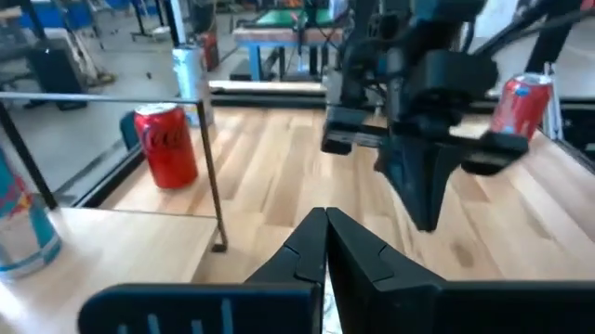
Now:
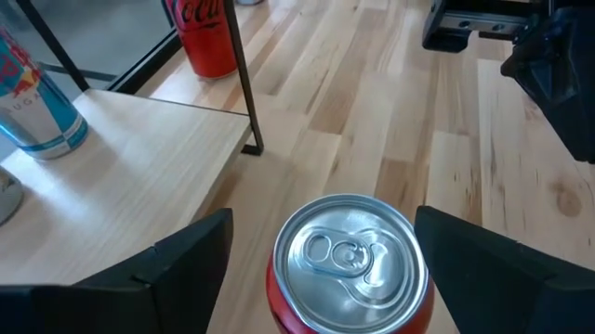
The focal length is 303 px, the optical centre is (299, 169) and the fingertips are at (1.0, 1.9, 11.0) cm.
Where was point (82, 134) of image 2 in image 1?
[56, 248]
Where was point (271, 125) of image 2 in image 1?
[231, 225]
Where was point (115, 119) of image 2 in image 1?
[89, 231]
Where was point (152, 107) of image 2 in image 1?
[124, 217]
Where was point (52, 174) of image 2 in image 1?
[21, 294]
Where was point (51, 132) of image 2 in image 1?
[28, 249]
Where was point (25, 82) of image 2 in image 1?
[20, 205]
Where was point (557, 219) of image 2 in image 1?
[459, 270]
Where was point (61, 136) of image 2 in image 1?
[39, 253]
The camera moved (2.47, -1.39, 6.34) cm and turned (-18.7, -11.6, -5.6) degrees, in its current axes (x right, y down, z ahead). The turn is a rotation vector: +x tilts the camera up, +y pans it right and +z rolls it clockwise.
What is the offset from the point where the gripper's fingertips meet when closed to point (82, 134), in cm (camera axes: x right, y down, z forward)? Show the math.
Match in image 1: (56, 248)
Lens distortion: small
Corrected for the turn = (56, 248) rotated by (18.7, 11.6, 5.6) degrees = (146, 126)
Parallax in x = 146 - 82 = 64 px
Pixels from centre = 146 - 299 = -153 px
Depth = (focal length * move right - pixels from centre * move ahead) / parallax = (303 * 2.47 - (-153) * 6.34) / 64 = (748.41 - (-970.02)) / 64 = 1718.43 / 64 = 26.9 cm
Right of the camera ~ -19.6 cm
Down from the camera ~ -3.2 cm
Offset = (right, down, depth) - fingertips = (-19.6, -3.2, 26.9) - (1.0, 1.9, 11.0) = (-20.6, -5.1, 15.9) cm
Between the fingers? no
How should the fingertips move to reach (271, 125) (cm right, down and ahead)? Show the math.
Match in image 1: (231, 225)
Lens distortion: small
Corrected for the turn = (231, 225) rotated by (18.7, 11.6, 5.6) degrees = (294, 121)
Parallax in x = 294 - 271 = 23 px
Pixels from centre = 294 - 299 = -5 px
Depth = (focal length * move right - pixels from centre * move ahead) / parallax = (303 * 2.47 - (-5) * 6.34) / 23 = (748.41 - (-31.7)) / 23 = 780.11 / 23 = 33.9 cm
Right of the camera = (x - centre x) * depth / focal length = (271 - 299) * 33.9 / 303 = -3.1 cm
Down from the camera = (y - centre y) * depth / focal length = (125 - 169) * 33.9 / 303 = -4.9 cm
Offset = (right, down, depth) - fingertips = (-3.1, -4.9, 33.9) - (1.0, 1.9, 11.0) = (-4.1, -6.8, 22.9) cm
Between the fingers? no
